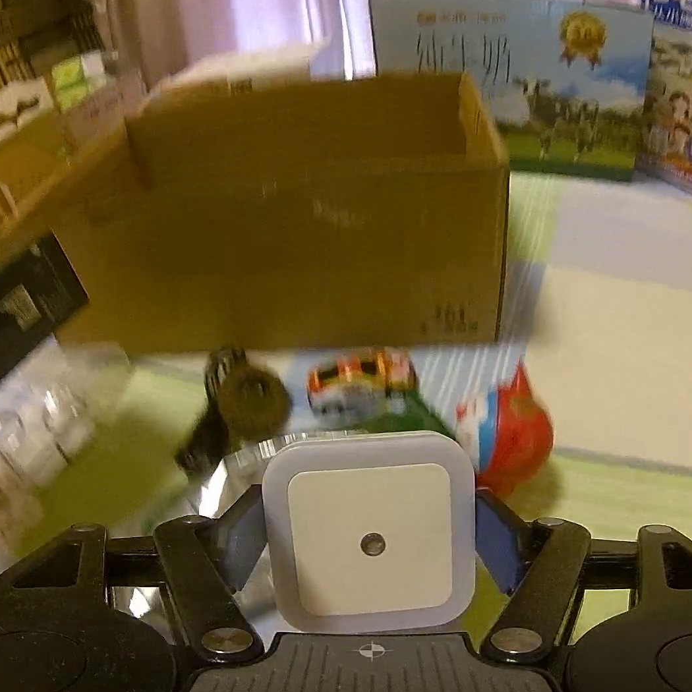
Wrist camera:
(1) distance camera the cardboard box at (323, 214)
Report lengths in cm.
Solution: 24.6 cm.
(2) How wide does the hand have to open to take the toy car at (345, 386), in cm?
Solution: 3.5 cm.
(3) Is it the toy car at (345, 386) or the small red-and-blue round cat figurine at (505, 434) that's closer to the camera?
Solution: The small red-and-blue round cat figurine.
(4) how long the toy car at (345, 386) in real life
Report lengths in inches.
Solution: 2.5 in.
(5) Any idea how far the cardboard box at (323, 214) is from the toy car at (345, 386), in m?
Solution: 0.097 m.
